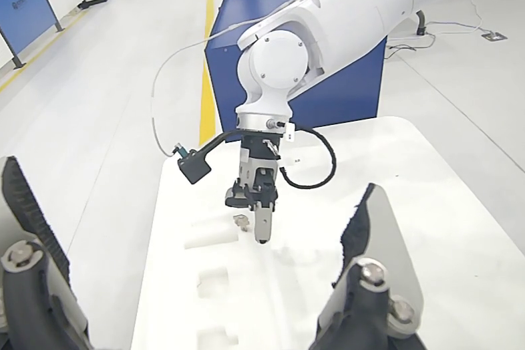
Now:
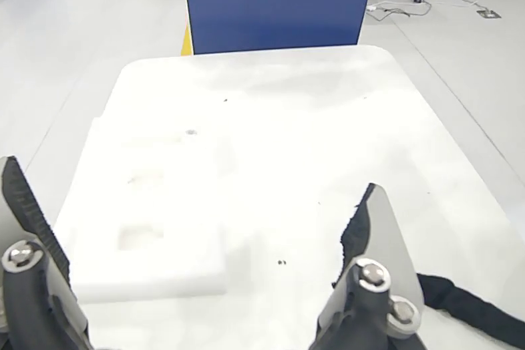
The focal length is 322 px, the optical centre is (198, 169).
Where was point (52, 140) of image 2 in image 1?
[90, 214]
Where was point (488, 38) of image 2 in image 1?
[498, 61]
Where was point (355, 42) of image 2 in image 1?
[375, 113]
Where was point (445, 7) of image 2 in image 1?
[449, 35]
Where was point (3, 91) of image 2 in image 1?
[39, 169]
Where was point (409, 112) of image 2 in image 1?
[442, 188]
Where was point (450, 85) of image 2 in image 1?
[470, 115]
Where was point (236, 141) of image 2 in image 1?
[285, 235]
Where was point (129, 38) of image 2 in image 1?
[149, 104]
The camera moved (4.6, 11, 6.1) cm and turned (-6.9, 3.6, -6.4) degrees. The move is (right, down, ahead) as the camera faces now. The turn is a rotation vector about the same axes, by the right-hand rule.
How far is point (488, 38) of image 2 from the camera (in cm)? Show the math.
Same point in image 1: (498, 61)
Lens distortion: too large to triangulate
Depth by eye: about 182.1 cm
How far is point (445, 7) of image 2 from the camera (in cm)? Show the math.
Same point in image 1: (449, 35)
Lens distortion: too large to triangulate
Depth by eye: about 213.6 cm
